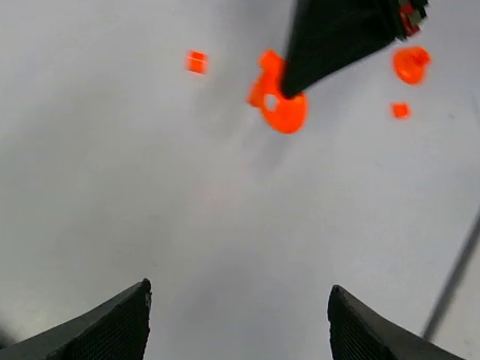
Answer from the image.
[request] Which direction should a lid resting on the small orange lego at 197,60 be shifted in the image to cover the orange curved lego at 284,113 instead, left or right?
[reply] Right
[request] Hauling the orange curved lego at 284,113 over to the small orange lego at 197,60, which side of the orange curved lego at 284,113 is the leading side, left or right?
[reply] Left
